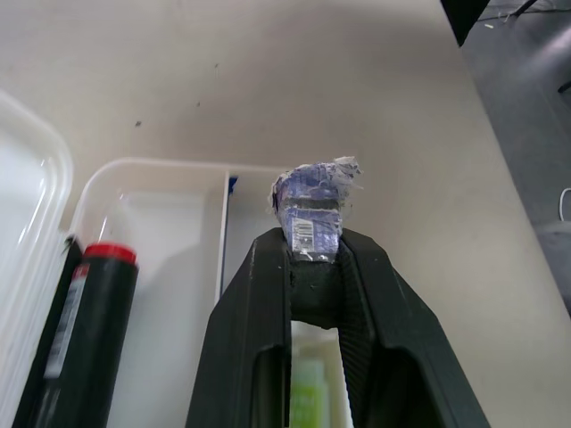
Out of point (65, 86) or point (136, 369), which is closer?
point (136, 369)

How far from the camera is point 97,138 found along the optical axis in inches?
5.86

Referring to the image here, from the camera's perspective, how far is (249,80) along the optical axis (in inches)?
7.01

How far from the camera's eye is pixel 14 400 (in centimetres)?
9.1

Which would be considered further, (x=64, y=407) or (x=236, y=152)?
(x=236, y=152)

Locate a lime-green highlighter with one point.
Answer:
[308,392]

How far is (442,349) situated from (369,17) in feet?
0.690

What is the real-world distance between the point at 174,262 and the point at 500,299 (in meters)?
0.121

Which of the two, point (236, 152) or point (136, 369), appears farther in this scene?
point (236, 152)

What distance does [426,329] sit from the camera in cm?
6.2

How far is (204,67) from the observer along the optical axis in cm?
18.0

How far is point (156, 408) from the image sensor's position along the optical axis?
101 mm

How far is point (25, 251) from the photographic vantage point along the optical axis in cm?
11.3

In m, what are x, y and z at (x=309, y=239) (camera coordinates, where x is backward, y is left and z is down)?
(-0.083, -0.006, 0.006)

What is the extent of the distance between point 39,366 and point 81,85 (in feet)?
0.424

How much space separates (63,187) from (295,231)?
3.78 inches

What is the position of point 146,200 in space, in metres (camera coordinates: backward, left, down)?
(-0.133, 0.052, -0.006)

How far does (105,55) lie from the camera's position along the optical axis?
0.178 metres
